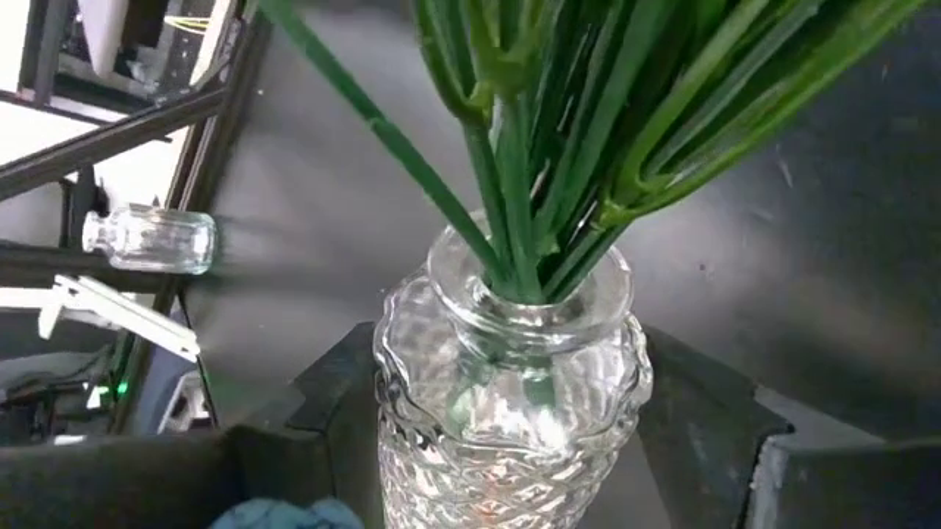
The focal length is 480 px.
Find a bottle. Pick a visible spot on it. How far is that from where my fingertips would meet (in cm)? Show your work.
Where the fingertips would meet: at (525, 346), depth ≈ 10.9 cm
Bottle: at (155, 240), depth ≈ 43.6 cm
Ahead = object depth - fingertip depth = 43.6 - 10.9 = 32.7 cm
Right of the fingertips ≈ -31.0 cm
Down from the fingertips ≈ -4.2 cm
Distance = sqrt(ahead^2 + right^2 + down^2) = sqrt(32.7^2 + (-31.0)^2 + (-4.2)^2) = 45.3 cm
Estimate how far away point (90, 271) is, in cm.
47.3
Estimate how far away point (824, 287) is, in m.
0.138
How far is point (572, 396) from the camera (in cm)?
8.7
